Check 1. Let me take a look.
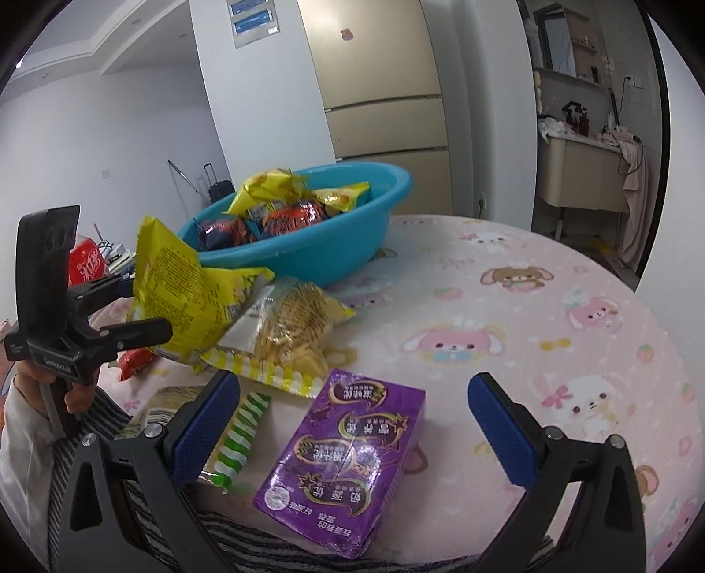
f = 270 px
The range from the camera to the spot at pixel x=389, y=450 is 4.9in.
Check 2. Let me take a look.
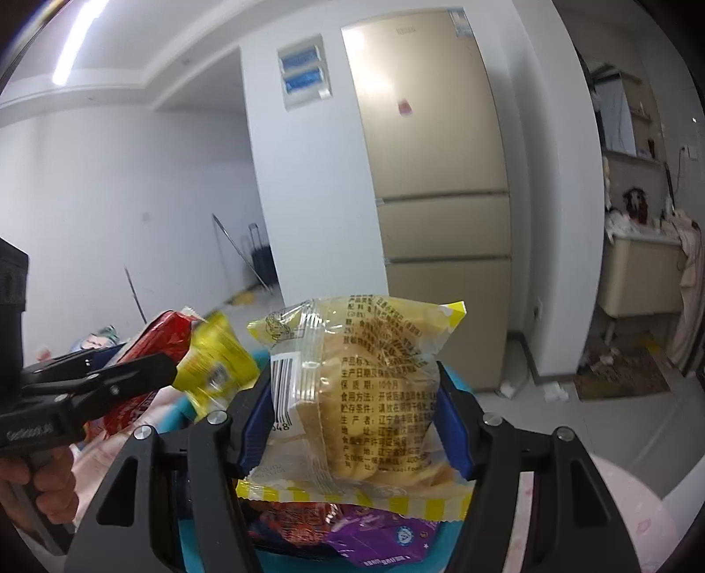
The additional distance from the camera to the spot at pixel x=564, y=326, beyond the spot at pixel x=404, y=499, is 35.2in.
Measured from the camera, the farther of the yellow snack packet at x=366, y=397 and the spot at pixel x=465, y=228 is the spot at pixel x=465, y=228.
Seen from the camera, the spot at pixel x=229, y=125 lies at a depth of 105.6in.
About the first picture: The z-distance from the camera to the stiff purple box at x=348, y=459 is 4.9in.
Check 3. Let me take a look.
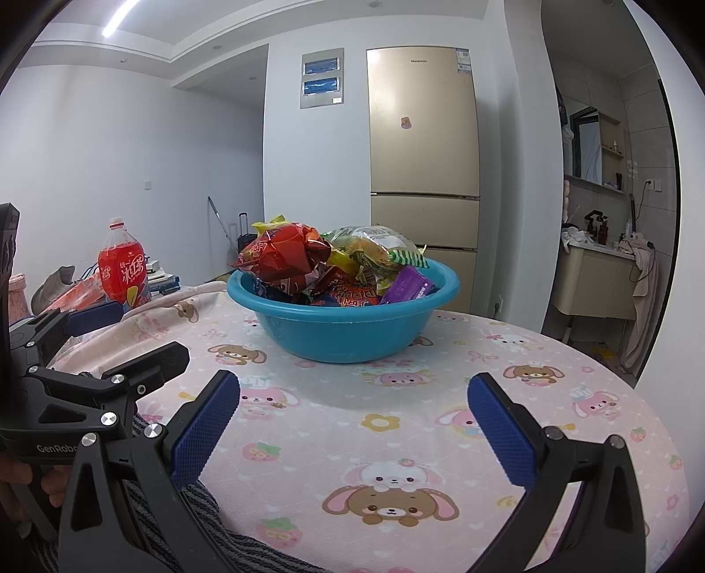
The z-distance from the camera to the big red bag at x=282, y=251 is 11.7in.
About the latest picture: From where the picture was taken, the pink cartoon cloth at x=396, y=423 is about 9.4in away.
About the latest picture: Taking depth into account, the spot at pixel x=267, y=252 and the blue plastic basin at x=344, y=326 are 4.7in apart.
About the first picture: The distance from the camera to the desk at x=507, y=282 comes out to 10.6in.
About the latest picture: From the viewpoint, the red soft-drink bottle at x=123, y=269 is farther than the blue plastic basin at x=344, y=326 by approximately 2.6in.
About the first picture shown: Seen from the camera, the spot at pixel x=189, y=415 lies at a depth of 2.9in.
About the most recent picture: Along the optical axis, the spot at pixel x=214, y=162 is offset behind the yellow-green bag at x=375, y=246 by 93.7in.
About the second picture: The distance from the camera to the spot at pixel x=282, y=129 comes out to 58.2in.
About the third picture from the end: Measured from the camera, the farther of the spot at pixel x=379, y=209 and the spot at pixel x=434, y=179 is the spot at pixel x=434, y=179.
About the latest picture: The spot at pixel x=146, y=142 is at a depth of 68.0in.
